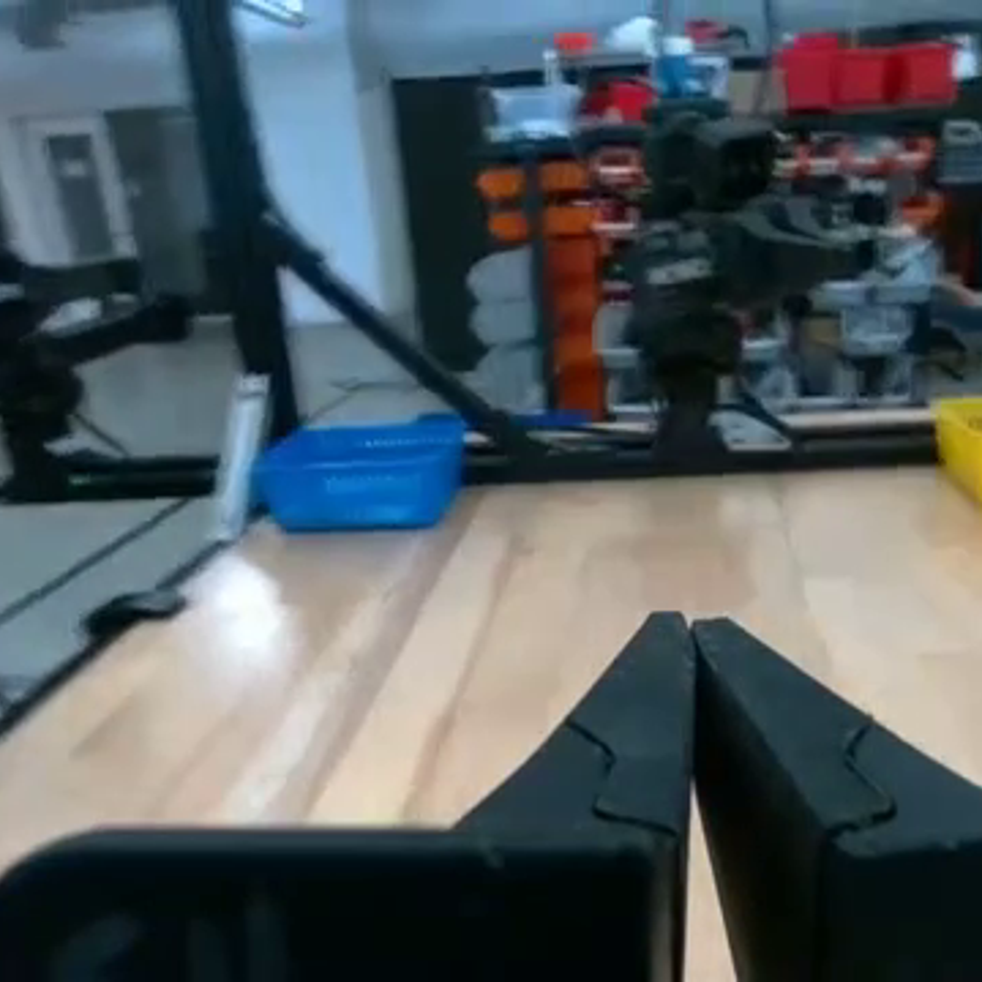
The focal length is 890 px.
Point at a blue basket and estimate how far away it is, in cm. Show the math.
Position in the image: (347, 475)
Edges: (257, 485), (459, 471)
Size in the image = sqrt((459 - 257)**2 + (485 - 471)**2) = 202 px
Real size ~ 14.1 cm
Depth = focal length * real size / size in the image = 890 * 14.1 / 202 = 62.1 cm
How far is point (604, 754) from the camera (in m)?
0.069
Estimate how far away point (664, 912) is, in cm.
3.7
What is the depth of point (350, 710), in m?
0.412
